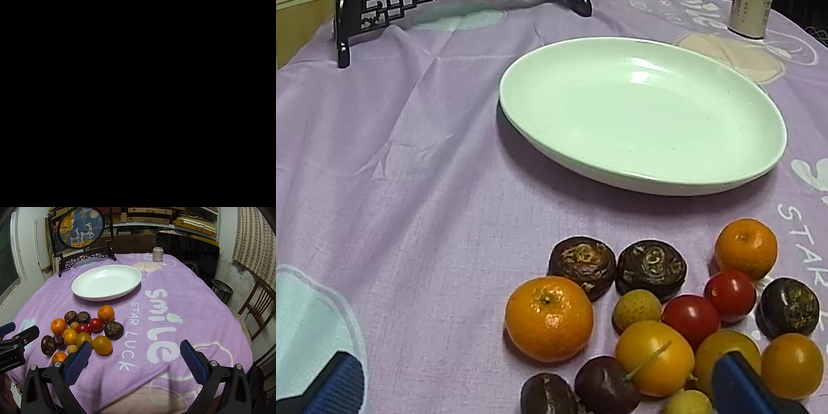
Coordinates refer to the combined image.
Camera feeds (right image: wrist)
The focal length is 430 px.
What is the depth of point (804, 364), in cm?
17.8
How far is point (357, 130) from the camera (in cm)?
37.5
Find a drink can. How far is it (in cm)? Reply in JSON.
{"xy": [751, 8], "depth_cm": 54.3}
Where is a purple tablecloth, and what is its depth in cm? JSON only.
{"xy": [395, 207], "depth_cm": 29.6}
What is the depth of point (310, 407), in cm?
7.9
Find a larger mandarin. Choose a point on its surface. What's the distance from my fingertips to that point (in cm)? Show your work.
Where the fingertips would meet: at (535, 343), depth ≈ 13.1 cm
Larger mandarin: at (548, 318), depth ≈ 20.2 cm
Forward = object depth - fingertip depth = 20.2 - 13.1 = 7.1 cm
Right of the fingertips ≈ 0.6 cm
Down from the fingertips ≈ 0.7 cm
Distance = √(forward² + right² + down²) = √(7.1² + 0.6² + 0.7²) = 7.2 cm
